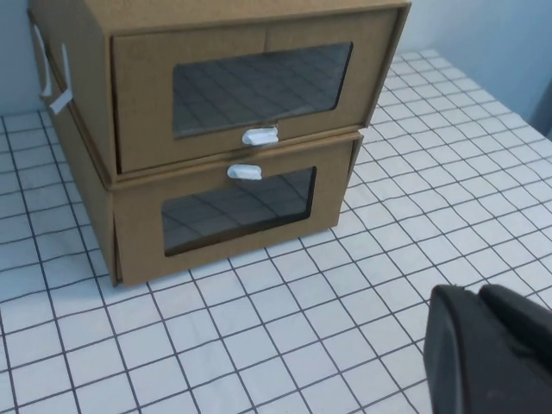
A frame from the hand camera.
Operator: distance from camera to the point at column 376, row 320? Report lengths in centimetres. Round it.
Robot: around 56 cm
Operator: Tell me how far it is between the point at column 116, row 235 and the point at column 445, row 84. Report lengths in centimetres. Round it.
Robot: around 67 cm
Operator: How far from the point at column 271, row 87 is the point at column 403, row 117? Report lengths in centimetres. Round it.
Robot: around 43 cm
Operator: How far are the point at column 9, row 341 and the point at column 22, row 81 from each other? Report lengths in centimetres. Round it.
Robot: around 37 cm
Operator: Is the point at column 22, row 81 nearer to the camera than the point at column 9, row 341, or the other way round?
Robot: the point at column 9, row 341
